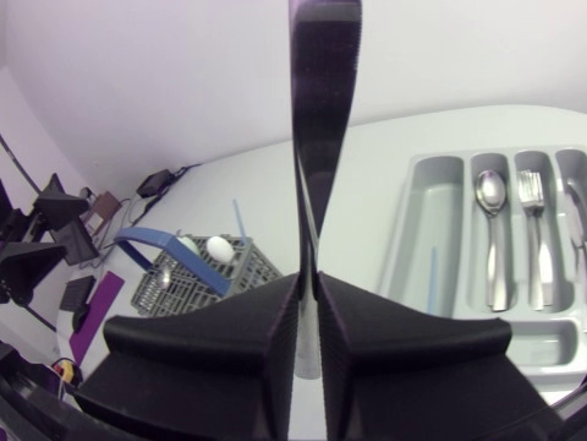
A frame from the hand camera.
Which is further off, the point at (x=138, y=164) or the spoon seen at (x=491, y=194)? Answer: the point at (x=138, y=164)
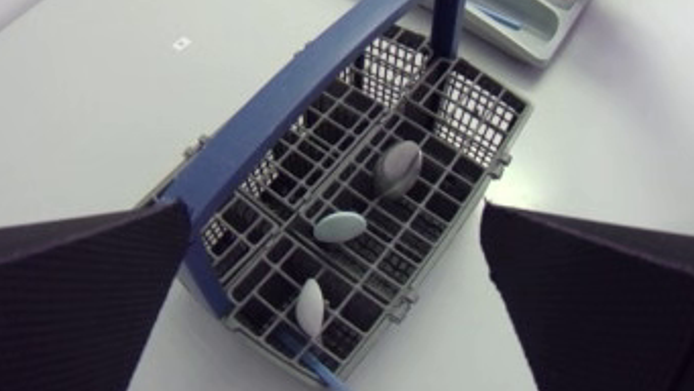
Which is further off, the cutlery basket seen at (x=403, y=121) or the point at (x=570, y=184)? Answer: the point at (x=570, y=184)
